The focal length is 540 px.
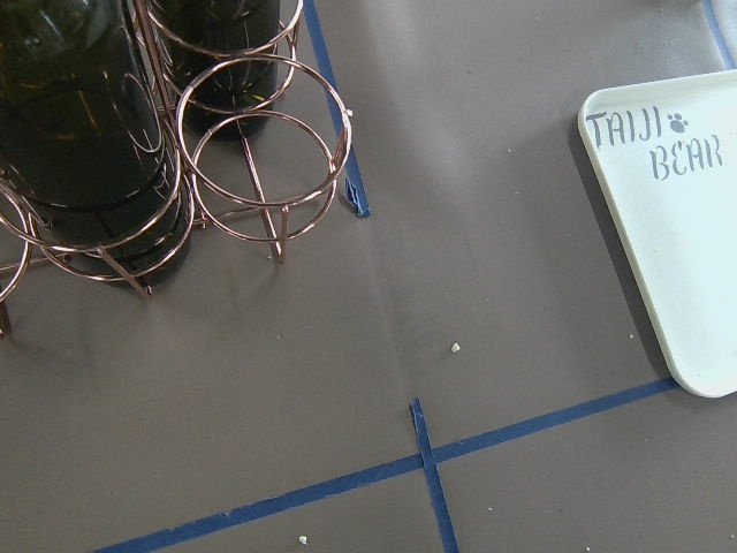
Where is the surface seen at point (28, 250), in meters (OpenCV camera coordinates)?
(-0.189, -0.016, 0.297)

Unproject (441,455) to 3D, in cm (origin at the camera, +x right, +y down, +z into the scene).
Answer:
(5.0, 12.1, 36.8)

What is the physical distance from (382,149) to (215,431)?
236 millimetres

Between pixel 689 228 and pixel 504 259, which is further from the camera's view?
pixel 689 228

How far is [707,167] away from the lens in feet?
1.557

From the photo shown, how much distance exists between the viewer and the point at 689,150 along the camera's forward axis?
475mm

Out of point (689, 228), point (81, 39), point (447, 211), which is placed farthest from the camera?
point (689, 228)

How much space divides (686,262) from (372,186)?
10.71 inches

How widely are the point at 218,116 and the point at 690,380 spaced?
1.306 ft

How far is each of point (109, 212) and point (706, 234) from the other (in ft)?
1.507

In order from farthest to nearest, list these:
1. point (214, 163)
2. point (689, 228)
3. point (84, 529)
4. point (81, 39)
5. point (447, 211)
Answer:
point (689, 228)
point (447, 211)
point (214, 163)
point (84, 529)
point (81, 39)

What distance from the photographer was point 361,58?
0.428 m

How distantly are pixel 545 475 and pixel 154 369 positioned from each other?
277mm

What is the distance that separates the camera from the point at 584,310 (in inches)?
16.42

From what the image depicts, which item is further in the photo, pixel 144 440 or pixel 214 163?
pixel 214 163

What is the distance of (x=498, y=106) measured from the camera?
0.445 m

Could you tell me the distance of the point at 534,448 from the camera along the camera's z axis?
1.256 ft

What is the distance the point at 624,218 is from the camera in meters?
0.444

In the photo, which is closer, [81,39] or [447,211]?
[81,39]

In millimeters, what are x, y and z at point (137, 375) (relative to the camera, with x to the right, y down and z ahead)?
(-146, 60, 339)

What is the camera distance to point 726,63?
51.3cm

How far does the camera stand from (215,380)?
1.141 ft

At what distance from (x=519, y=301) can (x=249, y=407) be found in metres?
0.212
